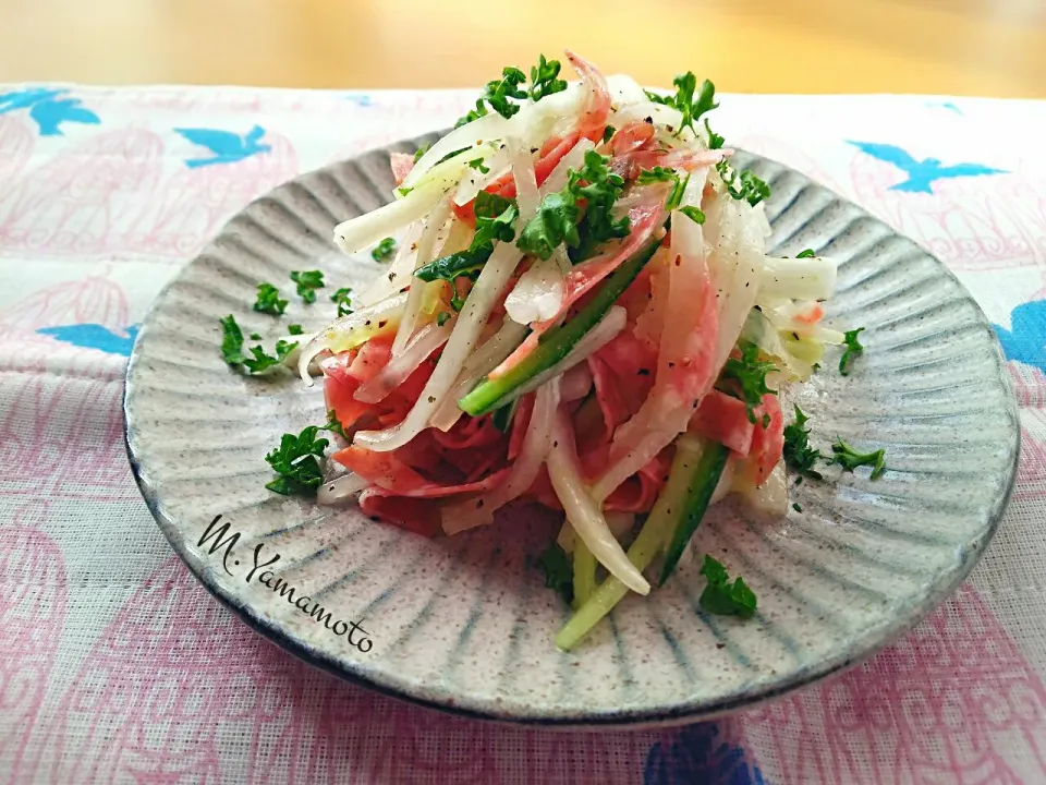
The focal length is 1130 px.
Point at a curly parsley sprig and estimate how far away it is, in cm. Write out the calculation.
Position in the image: (517, 89)
Opposite edges: (454, 123), (561, 67)
Size in the image = √((561 - 454)² + (123 - 67)²) = 121 px
Real size ≈ 2.8 cm
Depth = focal length · real size / size in the image = 1130 · 2.8 / 121 = 26.1 cm
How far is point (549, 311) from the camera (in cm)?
23.2
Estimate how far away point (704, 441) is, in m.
0.246
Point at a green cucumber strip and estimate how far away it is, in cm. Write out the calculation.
Position in the image: (641, 545)
Opposite edges: (567, 650), (700, 441)
Size in the image = √((700 - 567)² + (650 - 441)²) = 248 px
Real size ≈ 5.2 cm
Depth = focal length · real size / size in the image = 1130 · 5.2 / 248 = 23.7 cm
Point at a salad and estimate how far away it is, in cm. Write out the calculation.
Position in the image: (566, 336)
Opposite edges: (233, 363), (860, 330)
Size in the image = √((860 - 233)² + (363 - 330)²) = 628 px
Real size ≈ 13.8 cm
Depth = focal length · real size / size in the image = 1130 · 13.8 / 628 = 24.8 cm
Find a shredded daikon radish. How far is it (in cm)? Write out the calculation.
Position in the image: (453, 346)
Opposite edges: (386, 450), (532, 215)
Size in the image = √((532 - 386)² + (450 - 215)²) = 277 px
Real size ≈ 6.0 cm
Depth = focal length · real size / size in the image = 1130 · 6.0 / 277 = 24.5 cm
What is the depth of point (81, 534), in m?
0.256
